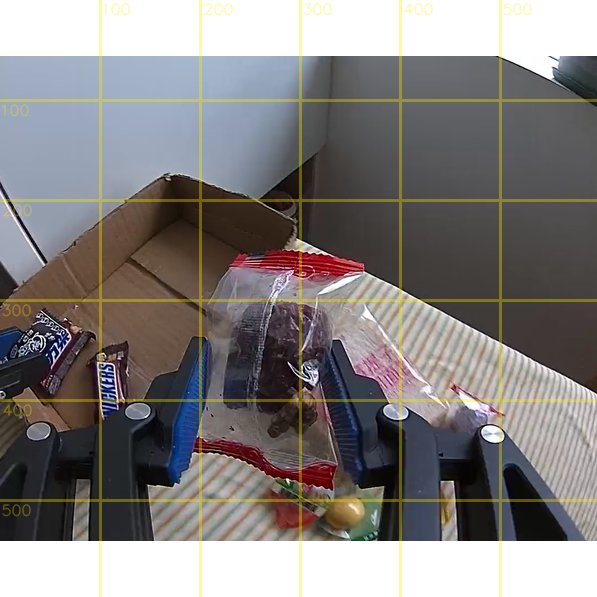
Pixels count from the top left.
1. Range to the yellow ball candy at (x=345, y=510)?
7.6 inches
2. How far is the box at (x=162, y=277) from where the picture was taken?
12.2 inches
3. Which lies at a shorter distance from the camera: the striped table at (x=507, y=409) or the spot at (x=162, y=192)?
the striped table at (x=507, y=409)
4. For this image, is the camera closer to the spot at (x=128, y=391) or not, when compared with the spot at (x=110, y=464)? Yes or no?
no
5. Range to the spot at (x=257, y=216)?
11.8 inches
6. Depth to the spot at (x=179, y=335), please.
10.9 inches
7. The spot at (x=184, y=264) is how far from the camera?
12.6 inches
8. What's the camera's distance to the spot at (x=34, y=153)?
8.3 inches
